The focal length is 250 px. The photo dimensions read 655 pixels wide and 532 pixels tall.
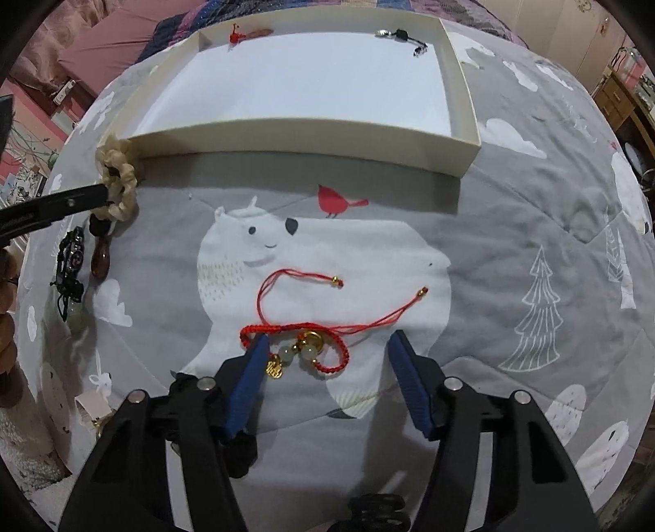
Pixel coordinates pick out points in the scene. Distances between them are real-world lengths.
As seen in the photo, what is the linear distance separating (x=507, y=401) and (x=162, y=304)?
18.8cm

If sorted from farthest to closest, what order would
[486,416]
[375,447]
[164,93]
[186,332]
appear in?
[164,93], [186,332], [375,447], [486,416]

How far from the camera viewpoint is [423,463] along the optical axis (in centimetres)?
10.2

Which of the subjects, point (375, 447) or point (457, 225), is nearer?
point (375, 447)

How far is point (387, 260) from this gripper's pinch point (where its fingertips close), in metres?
0.051

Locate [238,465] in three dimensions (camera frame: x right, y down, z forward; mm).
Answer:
(-47, 103, 96)

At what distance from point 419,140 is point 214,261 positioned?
0.137 meters

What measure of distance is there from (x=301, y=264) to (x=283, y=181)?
55 mm

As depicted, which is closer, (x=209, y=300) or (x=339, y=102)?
(x=209, y=300)

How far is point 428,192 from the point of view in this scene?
0.139m

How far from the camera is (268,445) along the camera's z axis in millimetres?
113

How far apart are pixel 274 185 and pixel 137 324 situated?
0.445 ft

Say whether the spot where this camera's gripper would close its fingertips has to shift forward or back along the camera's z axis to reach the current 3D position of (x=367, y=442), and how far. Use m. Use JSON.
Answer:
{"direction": "back", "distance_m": 0.020}

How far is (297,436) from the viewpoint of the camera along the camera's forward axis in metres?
0.113

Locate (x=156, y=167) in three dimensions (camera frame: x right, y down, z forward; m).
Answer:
(-0.149, -0.088, 0.169)

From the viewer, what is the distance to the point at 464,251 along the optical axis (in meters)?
0.129

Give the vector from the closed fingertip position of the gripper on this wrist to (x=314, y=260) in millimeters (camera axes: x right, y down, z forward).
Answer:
(-8, -41, 6)

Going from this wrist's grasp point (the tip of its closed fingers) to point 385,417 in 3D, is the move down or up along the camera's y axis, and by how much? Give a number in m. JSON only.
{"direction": "down", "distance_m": 0.040}

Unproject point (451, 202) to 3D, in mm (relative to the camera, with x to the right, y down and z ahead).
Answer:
(75, -41, 136)

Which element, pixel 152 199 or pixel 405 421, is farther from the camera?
pixel 152 199

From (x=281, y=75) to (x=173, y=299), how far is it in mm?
212

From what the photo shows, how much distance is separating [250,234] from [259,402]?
0.314 ft

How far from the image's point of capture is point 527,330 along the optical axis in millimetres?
113

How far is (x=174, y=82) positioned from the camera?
209mm

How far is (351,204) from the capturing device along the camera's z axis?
0.463 feet

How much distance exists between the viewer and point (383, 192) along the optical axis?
14.1 centimetres

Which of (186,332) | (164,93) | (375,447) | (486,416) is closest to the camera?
(486,416)
